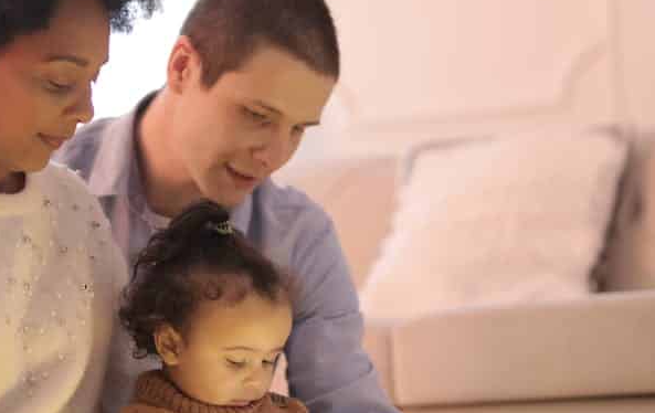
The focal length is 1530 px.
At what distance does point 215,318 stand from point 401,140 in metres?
2.48

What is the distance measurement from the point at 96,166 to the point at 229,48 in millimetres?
229

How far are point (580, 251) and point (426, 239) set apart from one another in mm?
281

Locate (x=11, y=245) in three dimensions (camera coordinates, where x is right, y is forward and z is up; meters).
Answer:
(-0.27, 1.29, -0.03)

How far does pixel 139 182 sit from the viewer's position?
1.73m

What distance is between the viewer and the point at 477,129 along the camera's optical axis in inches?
149

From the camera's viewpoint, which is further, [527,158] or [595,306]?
[527,158]

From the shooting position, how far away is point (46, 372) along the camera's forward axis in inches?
50.5

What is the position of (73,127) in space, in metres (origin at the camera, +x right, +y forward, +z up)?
(-0.21, 1.29, 0.07)

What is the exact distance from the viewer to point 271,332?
4.54 feet

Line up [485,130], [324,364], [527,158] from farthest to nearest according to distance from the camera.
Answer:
[485,130]
[527,158]
[324,364]

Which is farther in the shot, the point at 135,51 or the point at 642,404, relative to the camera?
the point at 135,51

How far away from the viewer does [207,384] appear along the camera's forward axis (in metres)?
1.37

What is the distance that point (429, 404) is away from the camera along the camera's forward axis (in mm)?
2342

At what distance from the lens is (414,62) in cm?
383

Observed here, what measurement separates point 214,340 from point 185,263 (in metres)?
0.08

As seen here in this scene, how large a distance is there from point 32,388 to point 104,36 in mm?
302

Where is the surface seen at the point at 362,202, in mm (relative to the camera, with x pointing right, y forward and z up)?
(71, 3121, 8)

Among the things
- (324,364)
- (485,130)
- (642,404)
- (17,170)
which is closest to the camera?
(17,170)

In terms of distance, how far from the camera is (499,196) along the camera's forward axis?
9.53ft

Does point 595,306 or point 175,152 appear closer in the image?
point 175,152

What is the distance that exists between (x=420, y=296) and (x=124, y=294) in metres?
1.41

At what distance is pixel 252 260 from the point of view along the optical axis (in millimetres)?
1413
